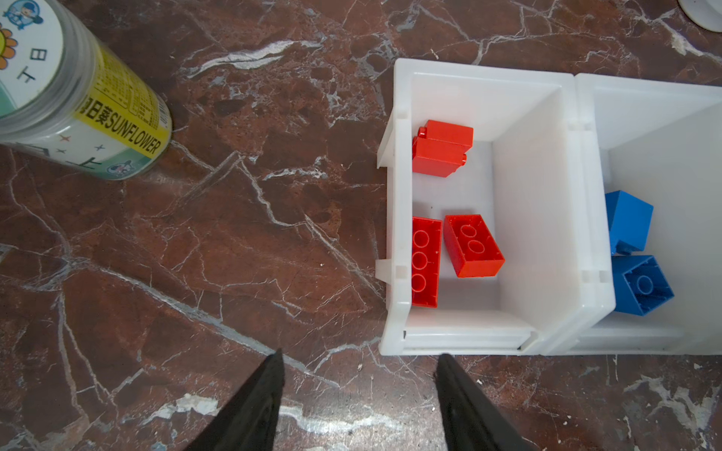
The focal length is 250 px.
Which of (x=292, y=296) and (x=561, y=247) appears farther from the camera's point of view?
(x=292, y=296)

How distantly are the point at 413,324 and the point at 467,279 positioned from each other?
0.248ft

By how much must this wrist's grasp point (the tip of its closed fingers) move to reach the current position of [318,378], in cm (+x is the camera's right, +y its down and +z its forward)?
(-3.3, 6.5, 11.0)

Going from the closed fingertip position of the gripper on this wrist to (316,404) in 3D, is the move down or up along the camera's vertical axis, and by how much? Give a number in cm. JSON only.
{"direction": "down", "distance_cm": 8.3}

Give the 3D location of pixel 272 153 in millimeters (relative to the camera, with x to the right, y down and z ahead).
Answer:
(-77, -59, 225)

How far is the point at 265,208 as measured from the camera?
0.717 ft

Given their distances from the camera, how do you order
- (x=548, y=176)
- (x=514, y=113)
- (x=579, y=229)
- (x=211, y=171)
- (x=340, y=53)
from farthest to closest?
1. (x=340, y=53)
2. (x=211, y=171)
3. (x=514, y=113)
4. (x=548, y=176)
5. (x=579, y=229)

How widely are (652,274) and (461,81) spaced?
8.01 inches

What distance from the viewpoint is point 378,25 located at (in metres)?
0.251

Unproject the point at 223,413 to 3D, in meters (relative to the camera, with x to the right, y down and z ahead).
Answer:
(-0.036, 0.047, 0.067)

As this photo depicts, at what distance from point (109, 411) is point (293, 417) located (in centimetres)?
13.7

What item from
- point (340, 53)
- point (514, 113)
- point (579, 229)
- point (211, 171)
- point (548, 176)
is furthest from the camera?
point (340, 53)

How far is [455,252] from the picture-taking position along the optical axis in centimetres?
20.3

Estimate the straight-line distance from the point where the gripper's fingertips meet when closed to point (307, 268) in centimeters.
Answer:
12.9

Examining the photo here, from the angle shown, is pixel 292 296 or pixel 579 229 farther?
pixel 292 296

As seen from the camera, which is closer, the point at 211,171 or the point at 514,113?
the point at 514,113

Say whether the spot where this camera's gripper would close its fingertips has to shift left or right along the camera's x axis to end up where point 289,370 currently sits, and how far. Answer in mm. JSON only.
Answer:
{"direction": "left", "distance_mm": 55}

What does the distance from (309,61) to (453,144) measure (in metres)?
0.153

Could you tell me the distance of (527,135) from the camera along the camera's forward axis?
0.638 ft

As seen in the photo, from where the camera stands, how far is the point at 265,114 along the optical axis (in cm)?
23.0

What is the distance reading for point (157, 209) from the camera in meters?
0.211

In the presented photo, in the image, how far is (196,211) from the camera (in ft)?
0.701

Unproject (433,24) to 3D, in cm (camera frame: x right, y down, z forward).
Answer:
(7.4, -18.9, 25.6)

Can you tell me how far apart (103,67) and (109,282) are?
14.7 cm

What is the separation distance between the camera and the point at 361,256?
0.722 feet

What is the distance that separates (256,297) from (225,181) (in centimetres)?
9.6

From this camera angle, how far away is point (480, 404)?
0.222 feet
